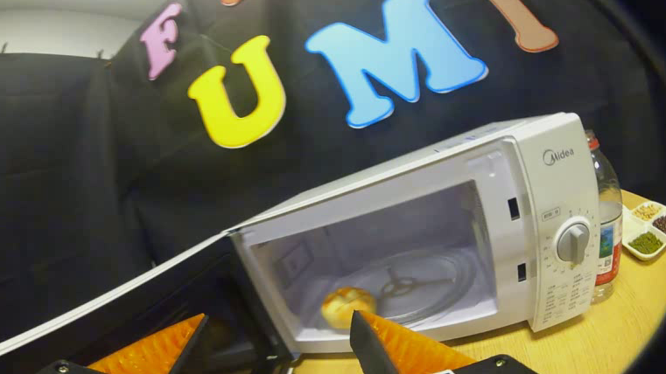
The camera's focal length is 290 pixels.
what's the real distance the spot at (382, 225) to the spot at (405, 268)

Estimated: 4.3 inches.

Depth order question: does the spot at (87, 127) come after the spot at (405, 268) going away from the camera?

Yes.

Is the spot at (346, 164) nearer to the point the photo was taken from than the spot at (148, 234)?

Yes.

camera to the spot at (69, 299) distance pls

Maybe 20.1 inches.

